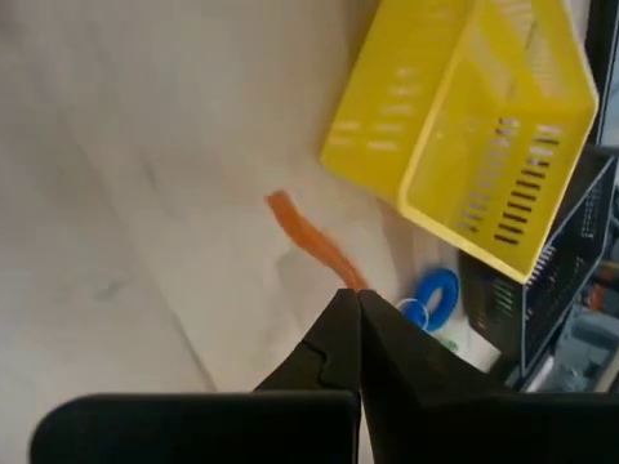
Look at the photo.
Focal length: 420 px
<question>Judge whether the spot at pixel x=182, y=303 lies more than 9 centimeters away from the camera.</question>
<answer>yes</answer>
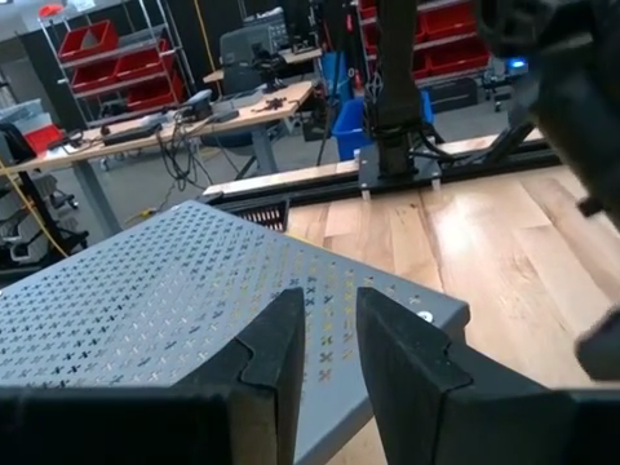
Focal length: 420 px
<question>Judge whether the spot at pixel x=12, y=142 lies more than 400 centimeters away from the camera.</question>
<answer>no</answer>
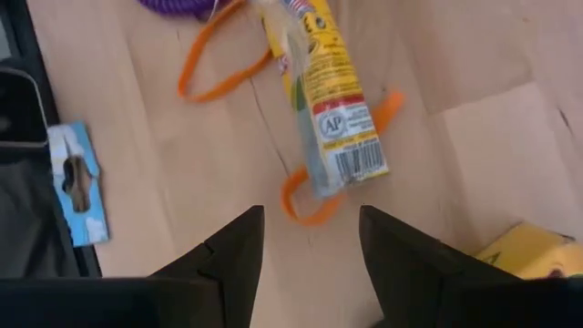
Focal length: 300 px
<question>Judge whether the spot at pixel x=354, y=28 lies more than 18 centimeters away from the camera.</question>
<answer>no</answer>
